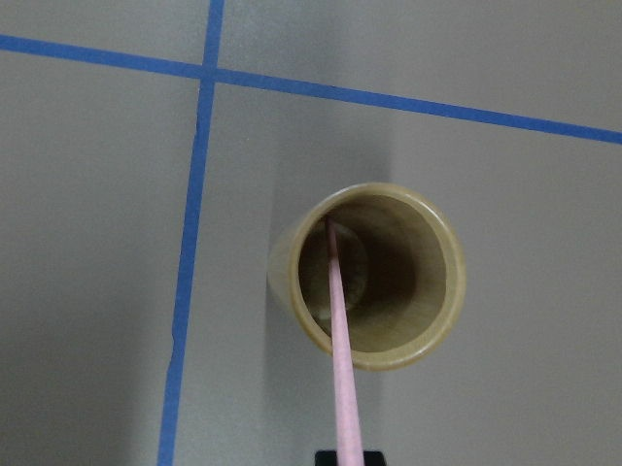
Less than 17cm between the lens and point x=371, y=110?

nope

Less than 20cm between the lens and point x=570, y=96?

nope

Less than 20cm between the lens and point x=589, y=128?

nope

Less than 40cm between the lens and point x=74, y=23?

yep

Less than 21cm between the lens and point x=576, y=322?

nope

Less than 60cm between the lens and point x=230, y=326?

yep

